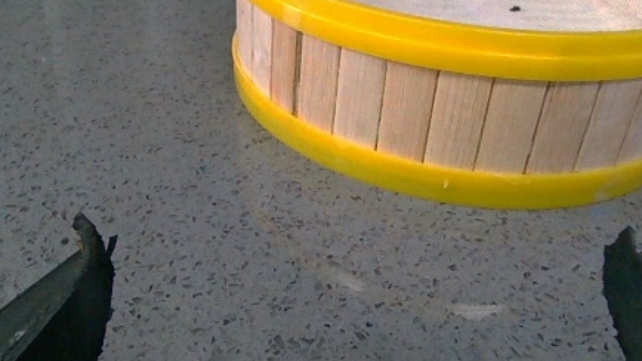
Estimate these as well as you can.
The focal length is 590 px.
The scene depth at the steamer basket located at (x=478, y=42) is 7 inches.
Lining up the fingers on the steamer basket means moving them 2 inches to the right and 0 inches up.
